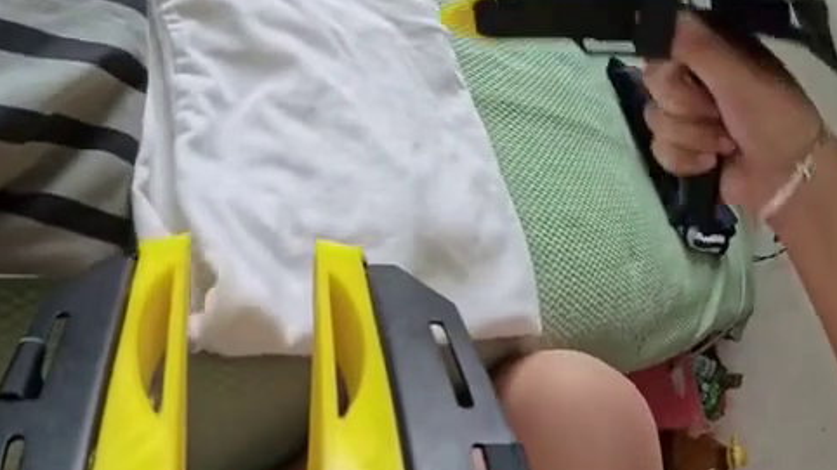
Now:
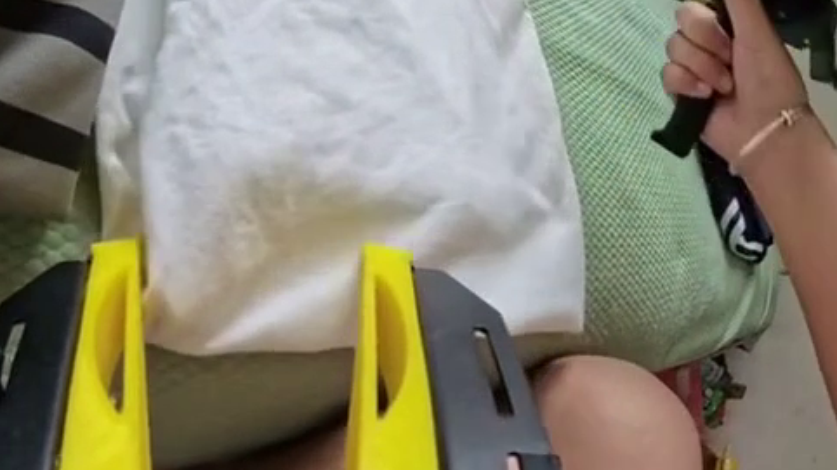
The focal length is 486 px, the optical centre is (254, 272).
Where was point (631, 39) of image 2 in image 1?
[562, 78]
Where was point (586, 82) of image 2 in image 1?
[520, 124]
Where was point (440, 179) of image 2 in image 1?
[395, 220]
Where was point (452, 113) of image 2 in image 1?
[400, 172]
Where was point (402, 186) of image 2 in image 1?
[363, 228]
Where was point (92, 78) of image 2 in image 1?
[128, 178]
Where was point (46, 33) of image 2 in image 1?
[96, 149]
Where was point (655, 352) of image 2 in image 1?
[624, 350]
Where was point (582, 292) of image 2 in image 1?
[536, 301]
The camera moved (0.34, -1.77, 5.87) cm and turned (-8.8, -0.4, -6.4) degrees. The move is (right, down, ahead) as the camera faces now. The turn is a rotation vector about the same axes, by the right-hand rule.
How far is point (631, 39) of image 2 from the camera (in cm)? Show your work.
Same point in image 1: (562, 78)
Lens distortion: too large to triangulate
Depth by eye ≈ 38.3 cm
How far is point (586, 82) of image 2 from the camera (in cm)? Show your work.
Same point in image 1: (520, 124)
Lens distortion: too large to triangulate
Depth by eye ≈ 32.0 cm
